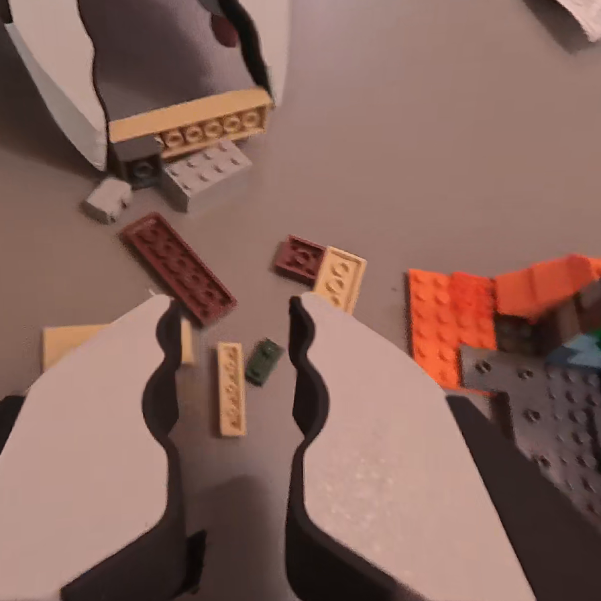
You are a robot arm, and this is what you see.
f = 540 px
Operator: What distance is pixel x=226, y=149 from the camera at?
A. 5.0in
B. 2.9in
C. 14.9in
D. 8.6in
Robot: D
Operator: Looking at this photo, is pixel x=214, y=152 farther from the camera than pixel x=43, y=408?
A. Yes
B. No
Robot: A
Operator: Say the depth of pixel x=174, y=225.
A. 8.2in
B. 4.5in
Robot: A
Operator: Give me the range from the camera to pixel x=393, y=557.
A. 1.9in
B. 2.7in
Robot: B
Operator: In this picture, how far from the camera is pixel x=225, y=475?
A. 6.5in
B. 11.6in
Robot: A
